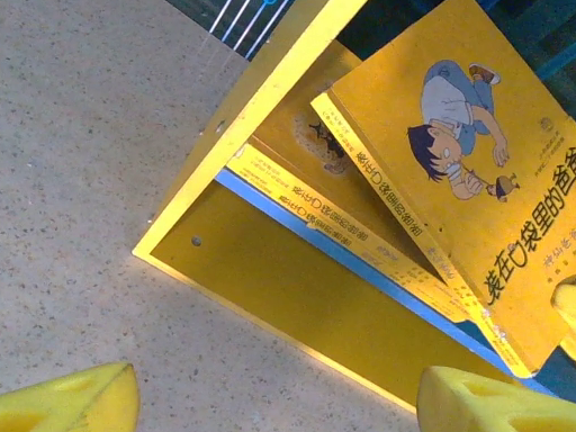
With respect to the fingers, the cover seen at [474, 173] is located on the right.
To be level with the cover seen at [474, 173], the gripper must still advance 18.6 cm.
